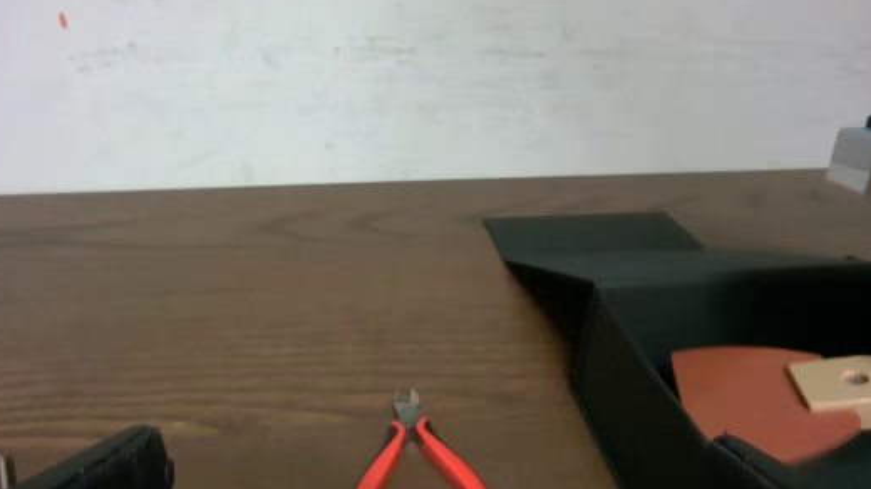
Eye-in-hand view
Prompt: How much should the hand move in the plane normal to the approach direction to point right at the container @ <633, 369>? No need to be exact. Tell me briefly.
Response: It's 10 centimetres right and 9 centimetres down.

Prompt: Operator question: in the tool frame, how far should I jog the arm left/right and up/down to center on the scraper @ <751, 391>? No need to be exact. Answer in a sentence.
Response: It's 16 centimetres right and 10 centimetres down in the gripper's frame.

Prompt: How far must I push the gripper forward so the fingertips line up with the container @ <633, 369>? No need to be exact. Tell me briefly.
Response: Roughly 15 centimetres ahead of the tips.

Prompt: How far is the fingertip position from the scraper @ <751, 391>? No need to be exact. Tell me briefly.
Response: About 23 centimetres straight-line.

